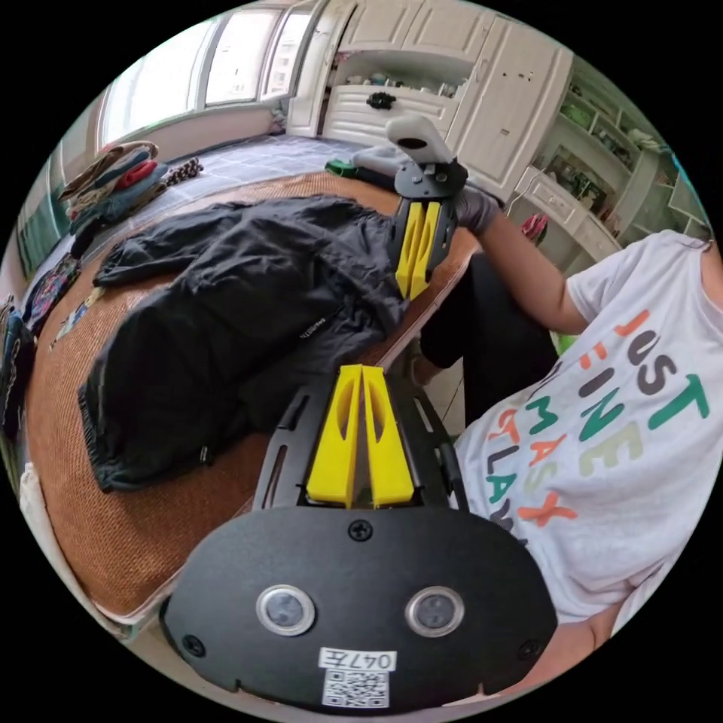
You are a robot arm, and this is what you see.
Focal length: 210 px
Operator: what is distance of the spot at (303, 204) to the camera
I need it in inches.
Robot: Roughly 13.9in from the viewpoint.
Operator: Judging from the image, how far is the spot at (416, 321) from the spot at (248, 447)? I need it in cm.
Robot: Estimated: 26.4cm.
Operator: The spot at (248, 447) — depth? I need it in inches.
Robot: Somewhere near 6.9in.
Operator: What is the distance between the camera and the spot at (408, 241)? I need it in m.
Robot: Roughly 0.195m from the viewpoint.
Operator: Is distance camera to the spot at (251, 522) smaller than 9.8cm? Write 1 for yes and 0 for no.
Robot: 1
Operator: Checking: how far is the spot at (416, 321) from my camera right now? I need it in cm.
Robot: Roughly 29.7cm.
